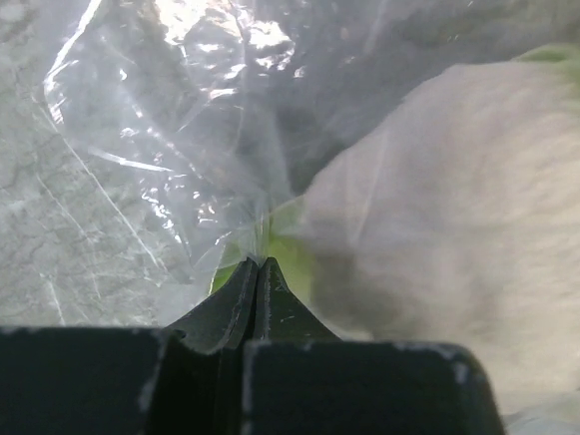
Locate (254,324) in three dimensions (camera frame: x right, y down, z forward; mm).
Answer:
(-8, 24, 89)

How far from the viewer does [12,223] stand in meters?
0.178

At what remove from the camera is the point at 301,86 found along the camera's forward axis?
14.5 centimetres

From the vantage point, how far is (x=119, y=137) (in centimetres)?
15.5

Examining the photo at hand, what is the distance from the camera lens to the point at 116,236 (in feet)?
0.594

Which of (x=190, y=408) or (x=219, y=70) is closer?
(x=190, y=408)

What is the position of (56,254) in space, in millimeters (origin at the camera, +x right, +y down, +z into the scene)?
(-115, 18, 187)

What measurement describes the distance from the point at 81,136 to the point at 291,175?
0.087 metres

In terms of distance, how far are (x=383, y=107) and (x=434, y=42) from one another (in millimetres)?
27

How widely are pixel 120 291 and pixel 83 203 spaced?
0.174 feet

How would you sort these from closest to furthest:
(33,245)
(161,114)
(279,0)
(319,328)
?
(319,328)
(279,0)
(161,114)
(33,245)

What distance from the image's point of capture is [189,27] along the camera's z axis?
0.135m

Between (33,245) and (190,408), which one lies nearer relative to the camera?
(190,408)

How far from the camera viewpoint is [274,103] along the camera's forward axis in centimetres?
14.8

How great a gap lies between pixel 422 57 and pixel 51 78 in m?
0.137

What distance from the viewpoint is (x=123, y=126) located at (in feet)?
0.503

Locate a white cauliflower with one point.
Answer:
(459, 206)

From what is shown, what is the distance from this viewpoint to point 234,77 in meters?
0.144
